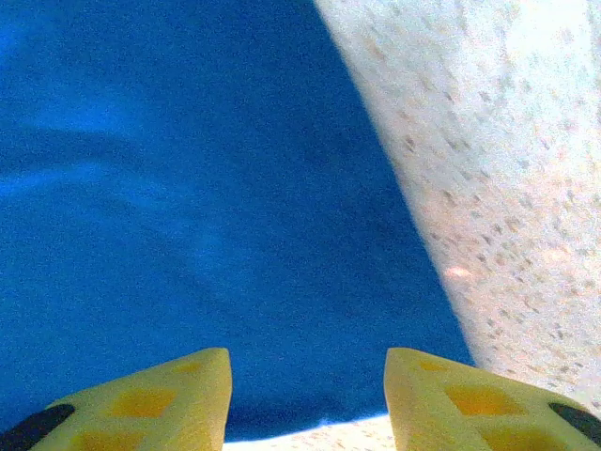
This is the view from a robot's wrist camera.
(1) Gripper-to-blue cloth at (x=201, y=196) alignment offset, please.
[a] 4.1 cm right, 2.0 cm down
[b] 4.1 cm left, 2.0 cm down
[c] 4.1 cm left, 2.0 cm up
[d] 4.1 cm right, 2.0 cm up
Solution: c
(2) Distance from the jaw tips to the blue cloth along the approach axis?
[a] 6.5 cm
[b] 1.6 cm
[c] 0.8 cm
[d] 3.2 cm
Solution: a
